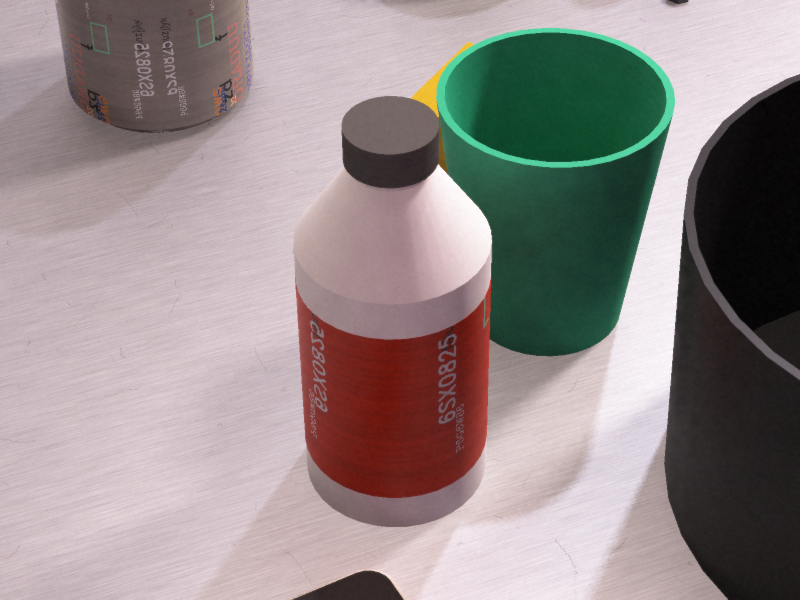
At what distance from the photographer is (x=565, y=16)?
895 mm

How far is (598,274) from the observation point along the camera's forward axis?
0.694 meters

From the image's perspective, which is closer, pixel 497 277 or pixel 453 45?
pixel 497 277

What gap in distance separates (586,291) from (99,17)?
9.49 inches

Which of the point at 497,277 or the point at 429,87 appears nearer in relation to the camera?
the point at 497,277

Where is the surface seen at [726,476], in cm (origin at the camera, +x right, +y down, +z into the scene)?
(10.3, 5.6, 60.3)

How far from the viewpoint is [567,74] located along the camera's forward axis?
2.350ft

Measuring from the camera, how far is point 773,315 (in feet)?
2.388

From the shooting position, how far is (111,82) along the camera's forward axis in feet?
2.656

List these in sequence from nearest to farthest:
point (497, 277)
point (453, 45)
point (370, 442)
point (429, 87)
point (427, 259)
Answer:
point (427, 259) < point (370, 442) < point (497, 277) < point (429, 87) < point (453, 45)

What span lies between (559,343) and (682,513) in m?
0.096

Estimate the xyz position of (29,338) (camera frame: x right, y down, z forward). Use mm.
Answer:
(-142, 15, 733)

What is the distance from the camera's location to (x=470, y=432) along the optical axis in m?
0.646

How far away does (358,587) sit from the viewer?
62.9 cm

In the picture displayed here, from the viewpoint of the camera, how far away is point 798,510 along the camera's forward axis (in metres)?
0.578

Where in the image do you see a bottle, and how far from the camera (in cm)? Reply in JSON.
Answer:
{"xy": [393, 324], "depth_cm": 59.6}

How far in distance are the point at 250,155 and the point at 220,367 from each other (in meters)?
0.131

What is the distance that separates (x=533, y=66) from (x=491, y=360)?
0.112 m
